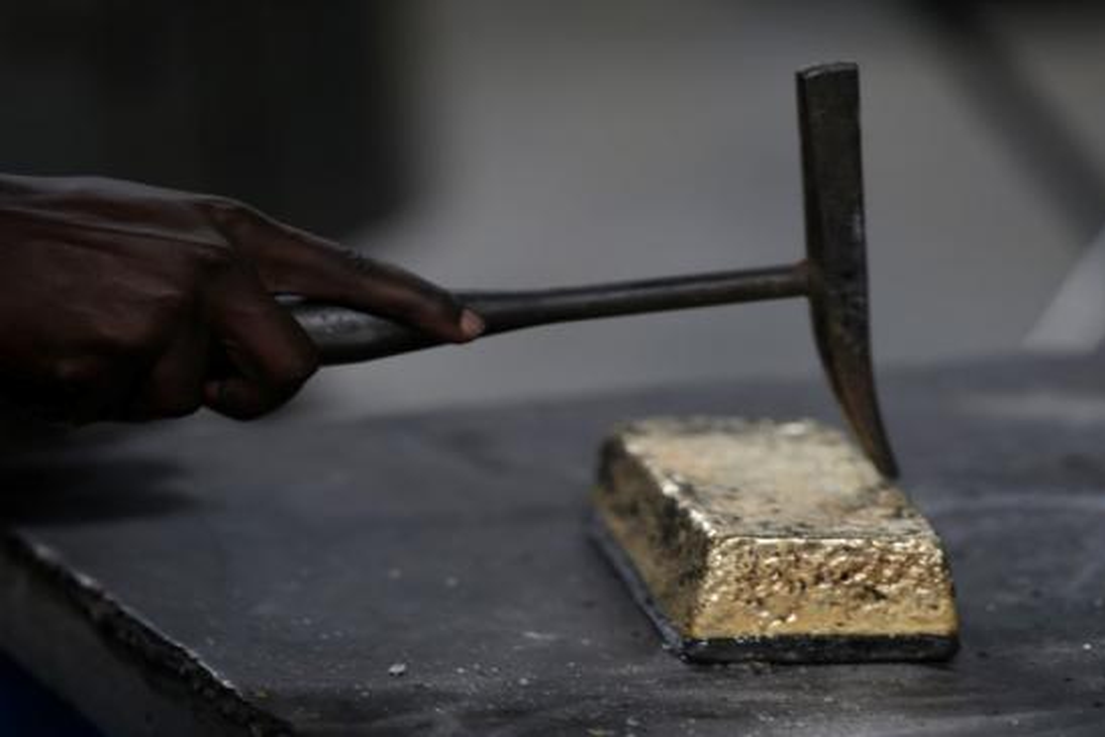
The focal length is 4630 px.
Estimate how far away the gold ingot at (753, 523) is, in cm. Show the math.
Edge pixels: (593, 536), (938, 536)
Physical size: about 11.9 cm
Apparent size = 938 - 593 = 345 px
Depth = focal length * physical size / apparent size = 4630 * 11.9 / 345 = 159.7 cm
